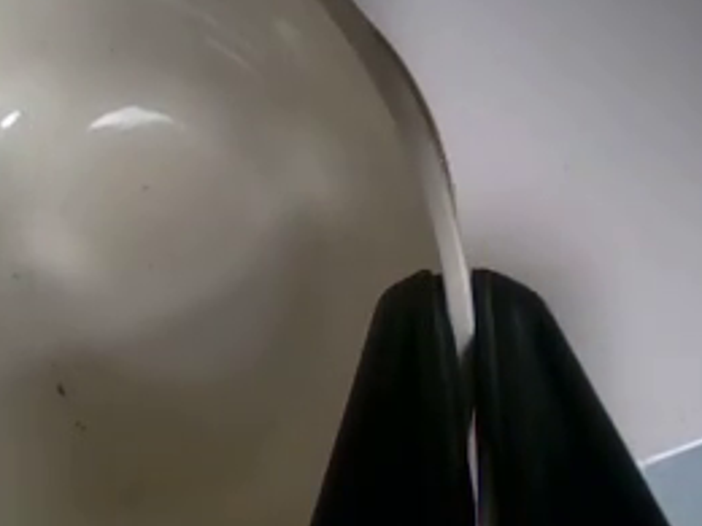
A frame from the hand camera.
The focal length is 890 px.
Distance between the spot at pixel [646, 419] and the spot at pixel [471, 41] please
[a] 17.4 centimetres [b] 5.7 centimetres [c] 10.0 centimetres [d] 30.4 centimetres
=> [c]
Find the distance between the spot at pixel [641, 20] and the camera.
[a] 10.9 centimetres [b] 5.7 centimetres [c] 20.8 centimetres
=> [c]
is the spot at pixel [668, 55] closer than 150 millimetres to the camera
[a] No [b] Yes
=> [a]
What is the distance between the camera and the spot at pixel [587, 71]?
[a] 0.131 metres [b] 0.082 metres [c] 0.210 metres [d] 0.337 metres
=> [c]
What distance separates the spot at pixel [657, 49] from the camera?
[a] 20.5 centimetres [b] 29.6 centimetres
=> [a]
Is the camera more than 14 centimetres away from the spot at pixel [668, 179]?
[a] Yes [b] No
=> [a]
